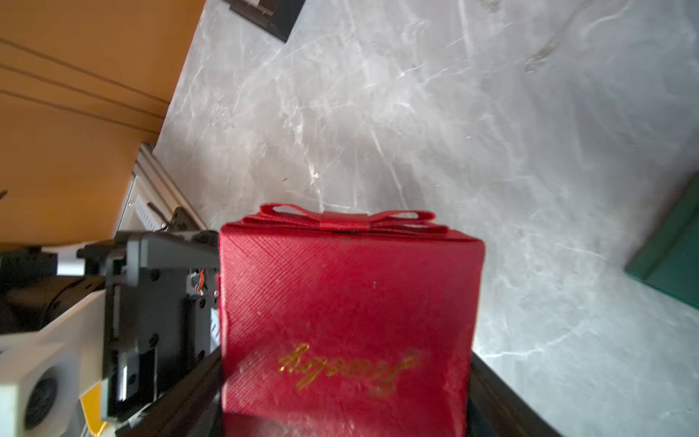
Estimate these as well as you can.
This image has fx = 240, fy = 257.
The camera is separated from the red jewelry box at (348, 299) by 3in.
